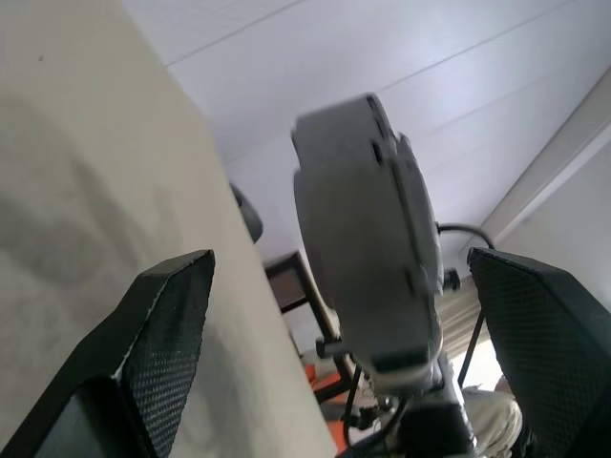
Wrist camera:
Guess how far point (41, 334) is from the lens.
(A) 6 in
(B) 11 in
(A) 6 in
Does point (218, 394) or point (516, 316) sit farther from the camera?
(A) point (516, 316)
(B) point (218, 394)
(B) point (218, 394)
I want the one farther from the camera, point (406, 253) or point (244, 353).
(A) point (244, 353)
(B) point (406, 253)
(A) point (244, 353)
Give the depth of point (232, 394) relative to the camera.
(A) 18 in
(B) 6 in
(C) 12 in
(D) 8 in
(C) 12 in
Point (406, 253) is how far from point (244, 353)?
(A) 13 in
(B) 22 in
(C) 40 in
(A) 13 in
What's the z-distance of point (504, 282) from the camera?
(A) 3 in
(B) 2 in
(A) 3 in
Please determine how far apart point (218, 394) and point (504, 282) are.
(A) 6 in
(B) 16 in
(C) 10 in
(D) 4 in
(C) 10 in
